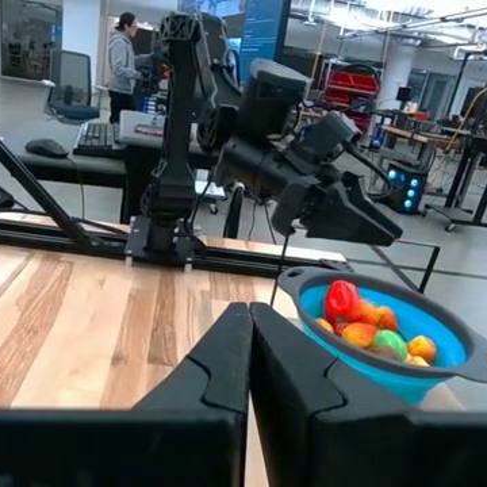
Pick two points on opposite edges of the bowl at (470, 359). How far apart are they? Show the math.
Physical size ~ 22.7 cm
Opposite edges: (285, 272), (472, 381)
Apparent size = sqrt((472 - 285)**2 + (381 - 272)**2) = 216 px
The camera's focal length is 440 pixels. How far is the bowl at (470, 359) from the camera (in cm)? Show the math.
Depth = focal length * physical size / apparent size = 440 * 22.7 / 216 = 46.2 cm
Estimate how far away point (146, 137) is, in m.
1.205
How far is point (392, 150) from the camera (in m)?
5.332
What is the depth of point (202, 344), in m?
0.081
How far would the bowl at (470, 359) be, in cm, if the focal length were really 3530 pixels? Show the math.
Depth = focal length * physical size / apparent size = 3530 * 22.7 / 216 = 371.0 cm
